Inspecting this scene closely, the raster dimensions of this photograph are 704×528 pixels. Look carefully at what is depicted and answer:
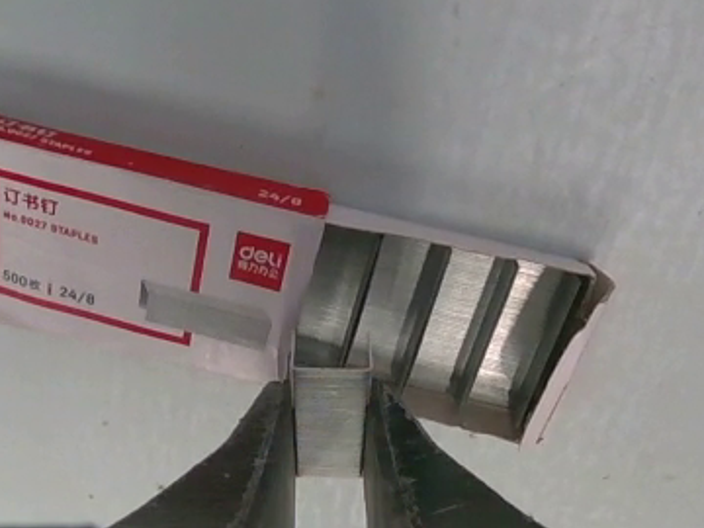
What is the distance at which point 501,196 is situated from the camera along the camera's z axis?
0.144 meters

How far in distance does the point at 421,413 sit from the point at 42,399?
87 millimetres

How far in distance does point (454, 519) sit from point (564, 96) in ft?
0.271

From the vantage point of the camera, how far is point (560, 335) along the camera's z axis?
150 mm

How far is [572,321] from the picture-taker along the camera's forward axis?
146mm

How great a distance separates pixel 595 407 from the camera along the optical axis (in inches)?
6.35

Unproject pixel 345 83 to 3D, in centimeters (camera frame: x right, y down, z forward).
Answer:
(-0.1, -3.2, 13.7)

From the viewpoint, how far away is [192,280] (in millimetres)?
144

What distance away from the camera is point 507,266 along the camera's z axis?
0.482ft

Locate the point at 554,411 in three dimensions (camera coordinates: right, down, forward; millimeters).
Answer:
(43, 32, 163)

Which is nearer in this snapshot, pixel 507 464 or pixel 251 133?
pixel 251 133

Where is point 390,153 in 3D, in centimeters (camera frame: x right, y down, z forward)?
(0.7, -2.0, 14.2)

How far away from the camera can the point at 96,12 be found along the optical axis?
135 mm

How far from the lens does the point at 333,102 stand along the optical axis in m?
0.139

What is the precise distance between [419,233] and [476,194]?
0.013m

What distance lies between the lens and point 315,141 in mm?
142

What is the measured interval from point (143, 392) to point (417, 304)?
2.57 inches

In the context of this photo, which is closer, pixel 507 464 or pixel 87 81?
pixel 87 81

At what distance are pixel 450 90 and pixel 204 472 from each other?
78 millimetres
